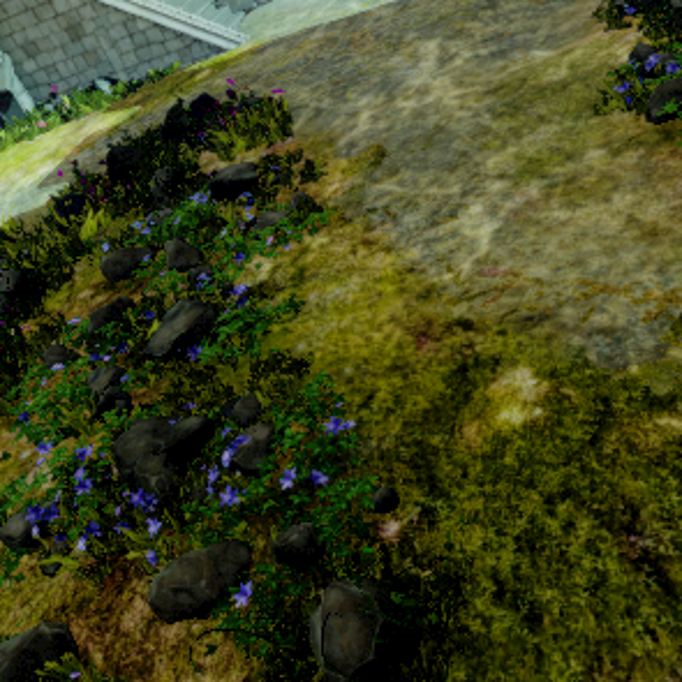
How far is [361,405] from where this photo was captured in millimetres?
4649

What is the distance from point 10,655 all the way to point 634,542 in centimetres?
304

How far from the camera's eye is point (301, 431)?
468 cm

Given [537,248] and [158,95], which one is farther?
[158,95]

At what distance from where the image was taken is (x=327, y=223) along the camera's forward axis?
673 cm

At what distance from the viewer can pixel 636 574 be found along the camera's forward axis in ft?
10.3

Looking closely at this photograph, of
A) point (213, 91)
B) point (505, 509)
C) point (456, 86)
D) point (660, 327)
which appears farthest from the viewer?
point (213, 91)

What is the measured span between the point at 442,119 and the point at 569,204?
269 cm

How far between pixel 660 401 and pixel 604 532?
0.85 m

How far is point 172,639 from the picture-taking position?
12.5 ft

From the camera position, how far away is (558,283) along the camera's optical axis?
16.0 feet

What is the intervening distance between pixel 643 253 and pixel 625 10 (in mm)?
4657

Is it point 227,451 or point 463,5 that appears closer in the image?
point 227,451

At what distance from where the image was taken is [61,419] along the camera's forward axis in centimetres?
560

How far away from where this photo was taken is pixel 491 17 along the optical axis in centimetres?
1026

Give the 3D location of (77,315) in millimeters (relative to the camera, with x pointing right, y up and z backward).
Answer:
(-2542, 266, -7255)

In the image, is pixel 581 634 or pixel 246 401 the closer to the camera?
pixel 581 634

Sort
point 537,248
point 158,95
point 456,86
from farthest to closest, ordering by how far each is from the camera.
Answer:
point 158,95 > point 456,86 > point 537,248

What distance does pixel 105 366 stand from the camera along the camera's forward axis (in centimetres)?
618

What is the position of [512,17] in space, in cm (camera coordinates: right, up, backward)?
(240, 453, -1005)

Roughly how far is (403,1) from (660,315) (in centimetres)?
1016

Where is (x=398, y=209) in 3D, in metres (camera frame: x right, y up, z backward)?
(0.53, 1.19, -6.55)

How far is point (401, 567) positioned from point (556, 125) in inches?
184
